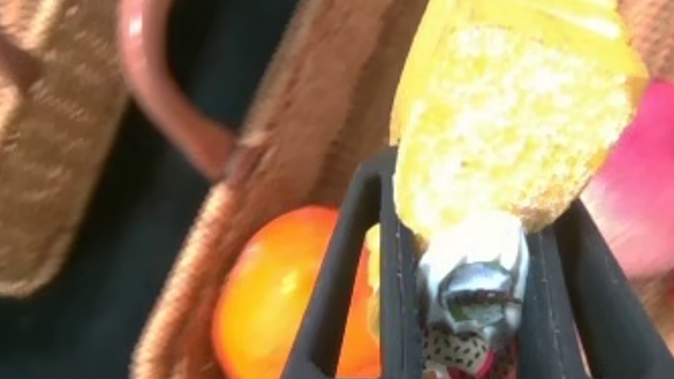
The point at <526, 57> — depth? 0.079 metres.
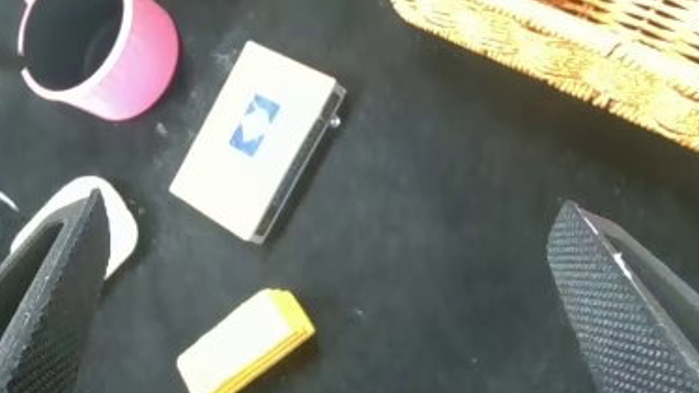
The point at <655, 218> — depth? 0.280 metres.
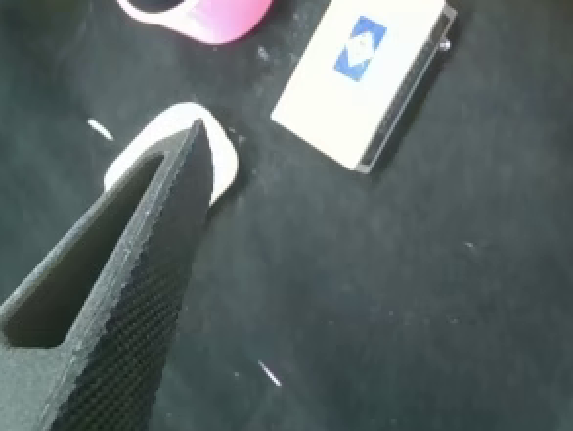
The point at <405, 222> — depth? 0.325 metres.
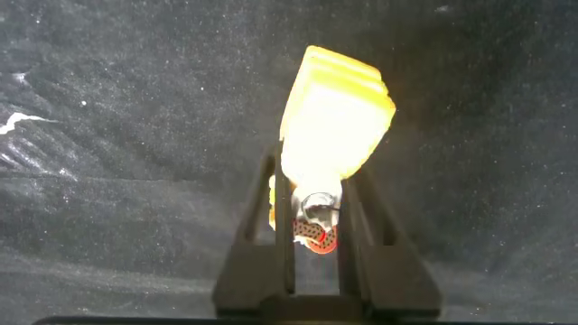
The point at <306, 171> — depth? 0.098 metres.
